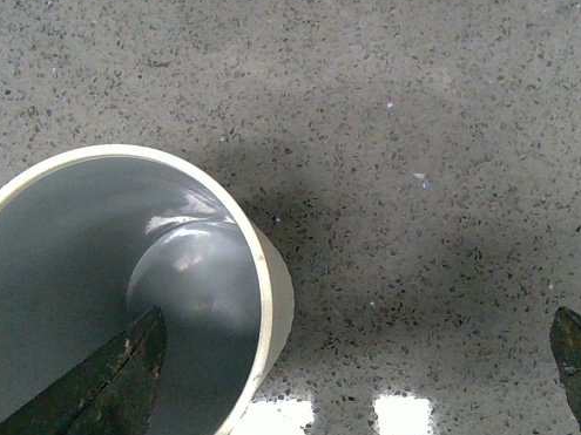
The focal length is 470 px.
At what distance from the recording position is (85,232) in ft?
0.48

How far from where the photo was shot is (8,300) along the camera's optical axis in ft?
0.41

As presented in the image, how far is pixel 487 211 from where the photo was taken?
7.92 inches

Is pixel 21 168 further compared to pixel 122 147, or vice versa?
pixel 21 168

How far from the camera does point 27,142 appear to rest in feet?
0.73

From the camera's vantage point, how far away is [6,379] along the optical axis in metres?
0.12

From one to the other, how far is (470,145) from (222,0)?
138 mm

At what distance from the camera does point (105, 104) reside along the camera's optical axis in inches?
8.78

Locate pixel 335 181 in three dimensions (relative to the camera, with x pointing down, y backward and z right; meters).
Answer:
(-0.016, -0.209, 0.020)

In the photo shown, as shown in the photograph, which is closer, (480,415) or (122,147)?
(122,147)

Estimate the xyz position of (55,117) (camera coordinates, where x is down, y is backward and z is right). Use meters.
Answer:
(-0.047, -0.224, -0.111)

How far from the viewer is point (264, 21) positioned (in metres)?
0.23

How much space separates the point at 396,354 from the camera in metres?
0.19

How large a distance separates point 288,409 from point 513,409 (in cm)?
9.3

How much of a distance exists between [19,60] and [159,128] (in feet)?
0.26

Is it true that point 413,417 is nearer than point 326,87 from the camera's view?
Yes

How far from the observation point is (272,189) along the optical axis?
0.21 m

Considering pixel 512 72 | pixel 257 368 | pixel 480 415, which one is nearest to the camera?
pixel 257 368

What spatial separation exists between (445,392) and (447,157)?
0.10 metres

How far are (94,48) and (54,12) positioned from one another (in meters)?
0.03

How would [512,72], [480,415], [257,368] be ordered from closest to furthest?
[257,368], [480,415], [512,72]

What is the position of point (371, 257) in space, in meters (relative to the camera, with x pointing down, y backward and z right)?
(0.017, -0.202, 0.035)

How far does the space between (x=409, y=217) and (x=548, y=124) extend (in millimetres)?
77
